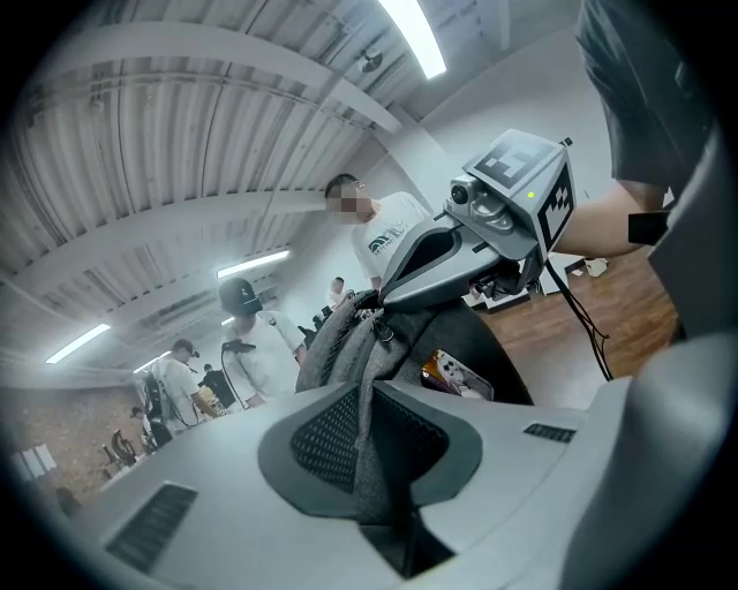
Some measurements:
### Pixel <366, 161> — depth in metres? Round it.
2.3 meters.

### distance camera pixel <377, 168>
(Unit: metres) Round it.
2.4 meters.

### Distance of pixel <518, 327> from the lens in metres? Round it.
1.6 meters.

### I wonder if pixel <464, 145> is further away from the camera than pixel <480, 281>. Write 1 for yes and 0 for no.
1

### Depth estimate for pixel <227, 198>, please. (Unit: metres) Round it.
1.6 meters.

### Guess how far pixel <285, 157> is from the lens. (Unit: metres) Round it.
1.7 meters.

